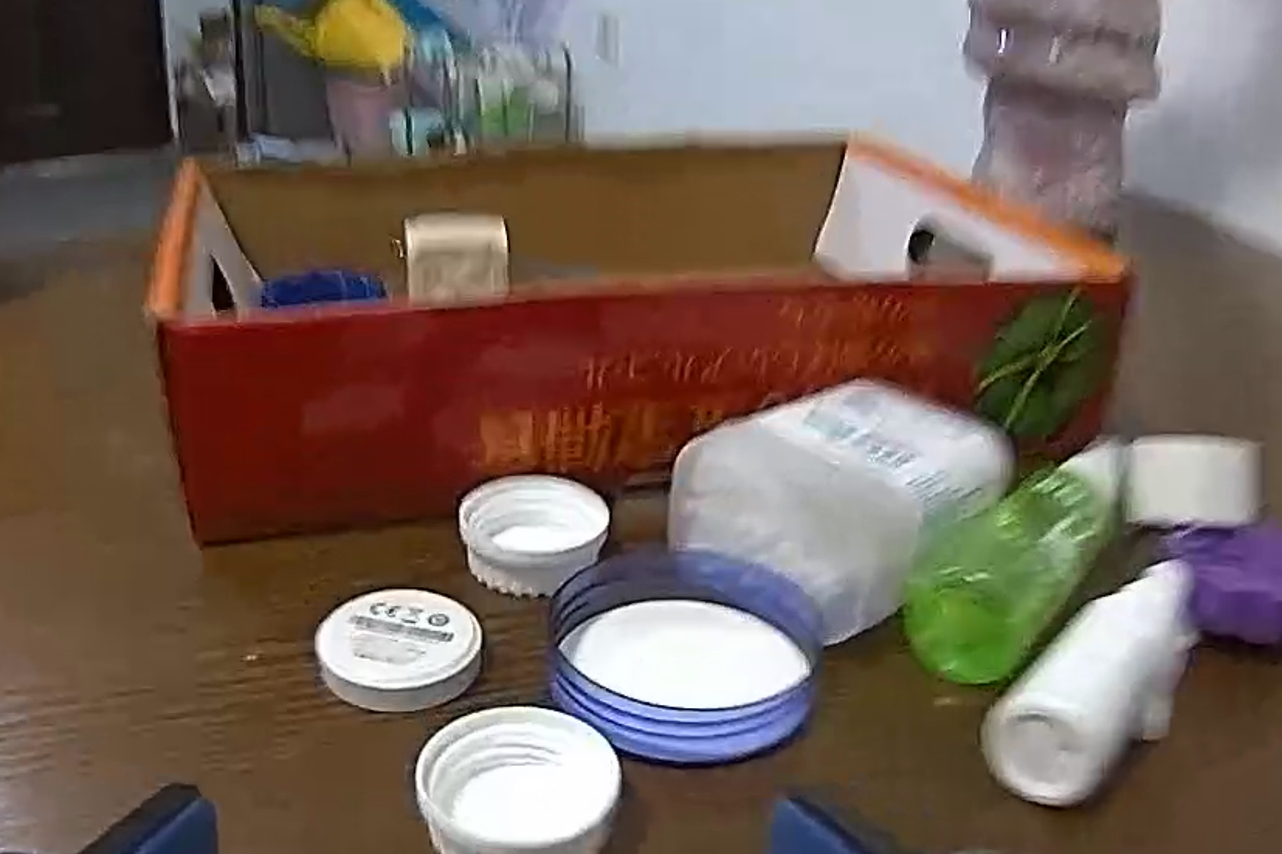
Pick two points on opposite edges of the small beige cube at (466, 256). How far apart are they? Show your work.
Actual span ≈ 4.3 cm
Opposite edges: (403, 259), (509, 255)
Span in pixels = sqrt((509 - 403)^2 + (259 - 255)^2) = 106 px
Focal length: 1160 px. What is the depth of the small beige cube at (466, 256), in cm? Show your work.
Distance from the camera = focal length * actual span / span in pixels = 1160 * 4.3 / 106 = 47.1 cm
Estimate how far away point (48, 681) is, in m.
0.276
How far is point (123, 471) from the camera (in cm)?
37.7
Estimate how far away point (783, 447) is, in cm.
29.0
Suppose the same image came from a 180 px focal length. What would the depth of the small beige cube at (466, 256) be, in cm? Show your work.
Distance from the camera = focal length * actual span / span in pixels = 180 * 4.3 / 106 = 7.3 cm
